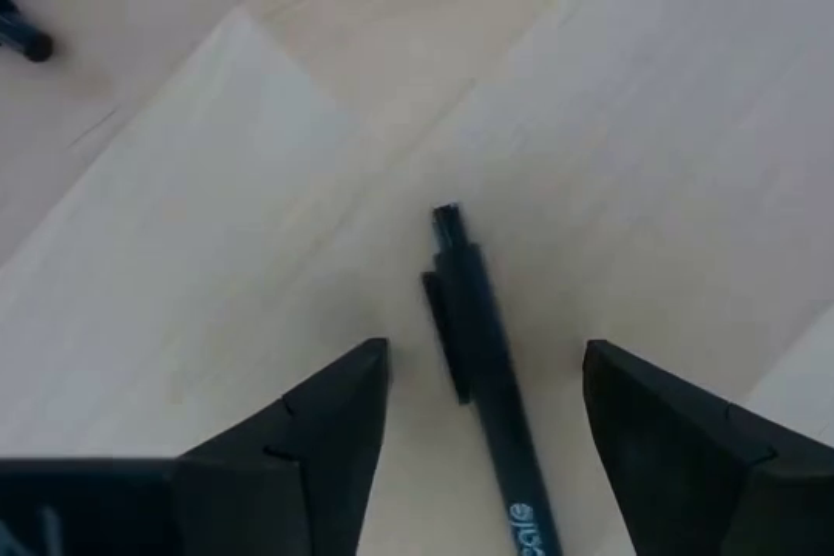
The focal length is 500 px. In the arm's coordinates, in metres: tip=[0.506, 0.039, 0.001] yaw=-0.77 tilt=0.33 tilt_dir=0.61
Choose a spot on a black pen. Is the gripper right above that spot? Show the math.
Black pen: at (479, 385)
Where the gripper would land: (485, 369)
Offset right in the picture ≈ -0.001 m
Offset up in the picture ≈ -0.003 m
Picture right, in the arm's axes = (cos(yaw), sin(yaw)) = (cos(-0.77), sin(-0.77)) = (0.718, -0.696)
Picture up, in the arm's axes = (-sin(yaw), cos(yaw)) = (0.696, 0.718)
Move = offset right × picture right + offset up × picture up = -0.001 × (0.718, -0.696) + (-0.003) × (0.696, 0.718) = (-0.003, -0.001) m
Target = tip + move = (0.506, 0.039) + (-0.003, -0.001) = (0.503, 0.038) m
Length of the move = √((-0.003)² + (-0.001)²) = 0.003 m
Lined up (within 0.02 m)? 0.003 < 0.02, so yes
